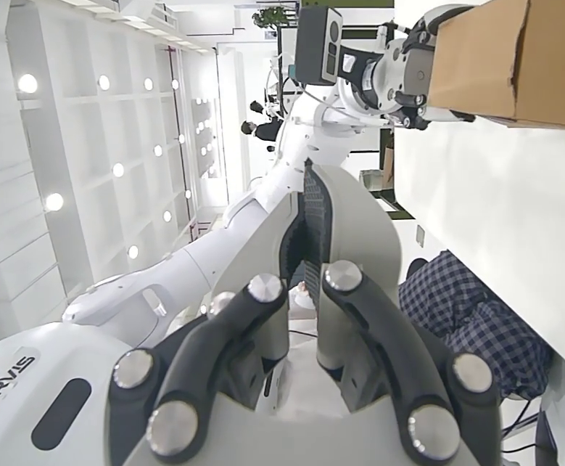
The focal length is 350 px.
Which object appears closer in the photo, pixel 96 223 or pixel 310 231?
pixel 310 231

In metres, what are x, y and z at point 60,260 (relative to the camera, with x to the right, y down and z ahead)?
(-2.979, 0.357, 4.960)

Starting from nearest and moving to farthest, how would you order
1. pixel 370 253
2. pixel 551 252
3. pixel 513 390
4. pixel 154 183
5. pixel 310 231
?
pixel 370 253 → pixel 310 231 → pixel 551 252 → pixel 513 390 → pixel 154 183

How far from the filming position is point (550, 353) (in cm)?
61.6

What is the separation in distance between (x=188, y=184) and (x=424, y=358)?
7846mm

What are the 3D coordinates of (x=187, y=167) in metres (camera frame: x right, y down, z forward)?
(-2.026, -1.403, 7.513)

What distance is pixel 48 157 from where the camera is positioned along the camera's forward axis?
4.723 meters

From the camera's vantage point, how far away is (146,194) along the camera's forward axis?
6.606m

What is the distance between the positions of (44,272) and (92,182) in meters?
1.394

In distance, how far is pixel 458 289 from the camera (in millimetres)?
733

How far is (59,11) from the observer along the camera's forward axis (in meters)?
4.585

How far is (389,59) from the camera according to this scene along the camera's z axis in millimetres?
314

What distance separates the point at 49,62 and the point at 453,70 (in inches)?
224.86

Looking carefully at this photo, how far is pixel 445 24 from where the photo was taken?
0.239 meters

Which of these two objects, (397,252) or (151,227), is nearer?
(397,252)

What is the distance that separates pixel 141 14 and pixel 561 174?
635.0 centimetres

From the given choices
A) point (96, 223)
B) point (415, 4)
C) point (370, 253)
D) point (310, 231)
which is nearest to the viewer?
point (370, 253)

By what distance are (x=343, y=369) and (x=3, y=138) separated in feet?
18.038

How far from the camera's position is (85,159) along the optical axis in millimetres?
5162

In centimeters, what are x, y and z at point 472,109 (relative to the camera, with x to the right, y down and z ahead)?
(13.3, -8.6, 22.0)

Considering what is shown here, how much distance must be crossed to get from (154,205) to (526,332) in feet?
22.626

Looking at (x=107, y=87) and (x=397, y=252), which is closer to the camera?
(x=397, y=252)

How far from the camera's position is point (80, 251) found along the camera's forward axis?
4940 millimetres
